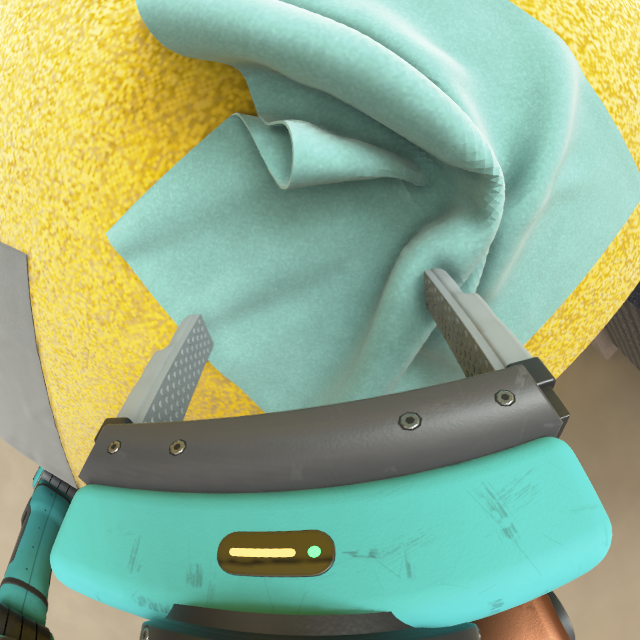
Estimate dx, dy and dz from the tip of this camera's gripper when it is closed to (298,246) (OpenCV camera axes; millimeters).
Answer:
(-8, -36, 20)

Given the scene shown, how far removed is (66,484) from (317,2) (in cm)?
101.4

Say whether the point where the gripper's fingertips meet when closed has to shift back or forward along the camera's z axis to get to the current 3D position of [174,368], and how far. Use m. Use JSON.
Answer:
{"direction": "back", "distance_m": 0.034}

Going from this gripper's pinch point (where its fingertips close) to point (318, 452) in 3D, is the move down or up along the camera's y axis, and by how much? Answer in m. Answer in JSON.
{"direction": "down", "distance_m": 0.030}

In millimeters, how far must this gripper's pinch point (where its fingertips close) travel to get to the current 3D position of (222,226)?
73

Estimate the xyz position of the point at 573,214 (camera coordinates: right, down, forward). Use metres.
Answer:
(0.176, -0.073, 0.161)

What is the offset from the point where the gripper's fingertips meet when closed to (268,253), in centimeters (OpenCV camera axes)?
(-2.5, -3.2, 2.2)

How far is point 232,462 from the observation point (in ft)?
0.187

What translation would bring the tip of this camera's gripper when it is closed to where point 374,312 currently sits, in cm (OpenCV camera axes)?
(3.4, 0.1, 2.0)

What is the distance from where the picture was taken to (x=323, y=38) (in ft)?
0.261

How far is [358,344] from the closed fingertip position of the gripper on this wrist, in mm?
53

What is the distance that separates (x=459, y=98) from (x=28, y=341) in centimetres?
38.0

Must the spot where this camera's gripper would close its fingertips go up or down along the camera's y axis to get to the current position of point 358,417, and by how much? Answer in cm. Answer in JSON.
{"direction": "down", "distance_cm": 2.5}

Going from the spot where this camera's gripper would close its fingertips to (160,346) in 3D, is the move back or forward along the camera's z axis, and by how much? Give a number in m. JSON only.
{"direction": "forward", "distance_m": 0.062}

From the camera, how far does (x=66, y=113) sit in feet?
0.403

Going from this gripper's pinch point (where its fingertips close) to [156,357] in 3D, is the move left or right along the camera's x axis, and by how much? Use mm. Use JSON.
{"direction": "left", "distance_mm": 66}

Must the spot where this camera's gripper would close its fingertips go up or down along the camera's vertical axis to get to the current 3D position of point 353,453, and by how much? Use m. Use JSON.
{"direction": "down", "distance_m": 0.030}

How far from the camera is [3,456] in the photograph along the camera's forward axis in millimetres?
1129

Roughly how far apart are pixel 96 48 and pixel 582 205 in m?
0.331

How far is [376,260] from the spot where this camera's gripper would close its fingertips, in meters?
0.056
